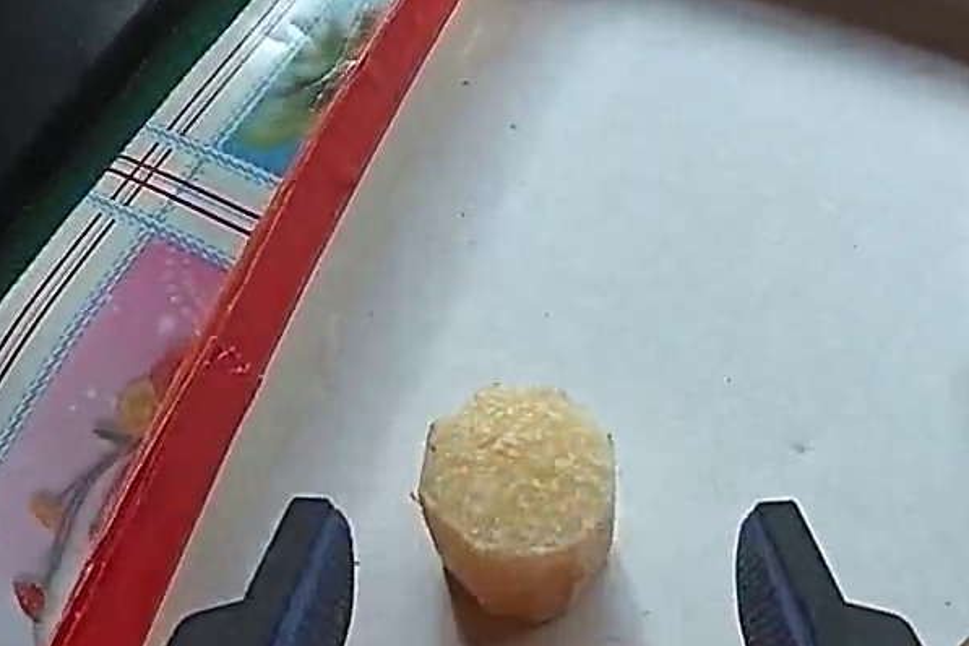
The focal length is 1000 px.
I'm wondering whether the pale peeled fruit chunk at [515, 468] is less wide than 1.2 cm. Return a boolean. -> False
